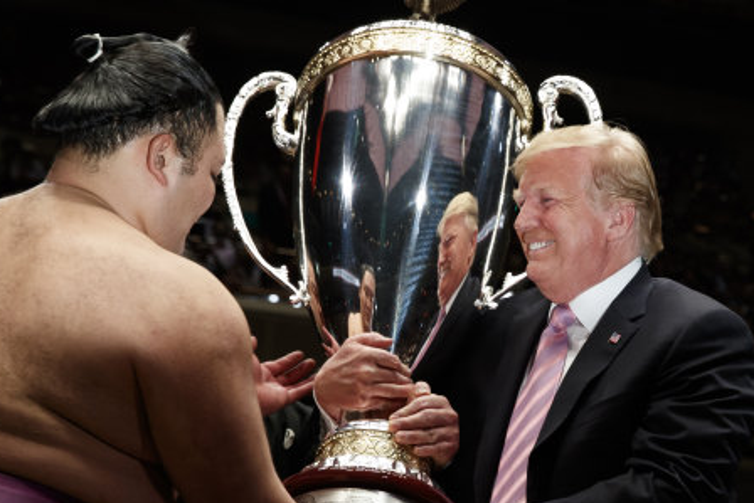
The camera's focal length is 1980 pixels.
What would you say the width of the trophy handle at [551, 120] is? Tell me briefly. Around 0.11 metres, I'd say.
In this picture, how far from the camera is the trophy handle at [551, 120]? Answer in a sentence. It's about 2.74 metres away.
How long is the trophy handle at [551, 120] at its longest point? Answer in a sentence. I'd put the trophy handle at [551, 120] at 0.34 metres.
